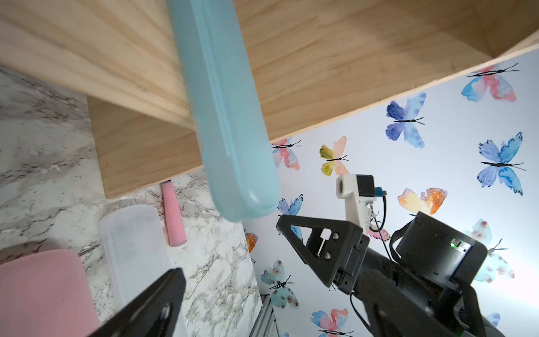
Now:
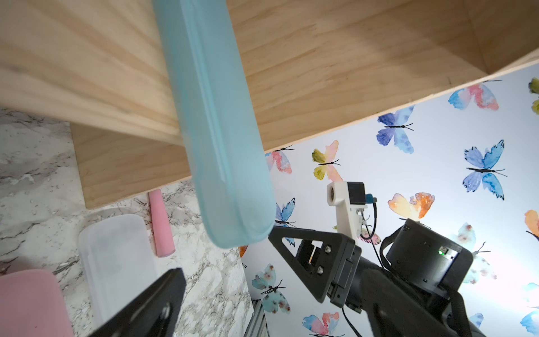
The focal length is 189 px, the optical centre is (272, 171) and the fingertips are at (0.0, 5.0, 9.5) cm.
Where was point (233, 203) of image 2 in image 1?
[239, 178]
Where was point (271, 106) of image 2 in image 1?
[276, 97]
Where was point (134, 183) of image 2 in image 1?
[148, 174]
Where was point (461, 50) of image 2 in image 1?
[465, 35]
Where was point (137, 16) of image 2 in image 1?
[152, 9]
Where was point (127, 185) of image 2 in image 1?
[142, 176]
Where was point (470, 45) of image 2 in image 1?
[474, 29]
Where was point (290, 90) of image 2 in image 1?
[294, 81]
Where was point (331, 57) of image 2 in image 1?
[334, 47]
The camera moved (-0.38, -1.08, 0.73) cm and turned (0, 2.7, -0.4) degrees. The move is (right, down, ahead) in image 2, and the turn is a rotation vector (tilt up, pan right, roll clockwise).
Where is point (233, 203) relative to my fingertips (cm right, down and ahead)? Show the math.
Match in image 1: (239, 178)
Lens distortion: small, but non-square pixels can throw off triangulation
Estimated depth ≈ 8.4 cm
Right of the camera = (x − centre x) × depth / focal length = (233 − 272) × 8.4 / 189 = -1.7 cm
Down from the camera = (y − centre y) × depth / focal length = (203 − 171) × 8.4 / 189 = 1.4 cm
From the fingertips = (right, down, depth) − fingertips = (-1.7, 1.4, 8.4) − (0.0, 5.0, 9.5) = (-1.7, -3.6, -1.1) cm
Between the fingers? no
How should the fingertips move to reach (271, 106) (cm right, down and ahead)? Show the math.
Match in image 1: (276, 97)
Lens distortion: small
Corrected for the turn = (276, 97) rotated by (0, -2.7, 0.4) degrees = (268, 97)
Parallax in y = 97 − 106 = -9 px, too small to triangulate
Estimated depth ≈ 18.9 cm
Right of the camera ≈ 0.0 cm
Down from the camera ≈ -6.1 cm
From the fingertips = (right, down, depth) − fingertips = (0.0, -6.1, 18.9) − (0.0, 5.0, 9.5) = (0.0, -11.1, 9.4) cm
Between the fingers? no
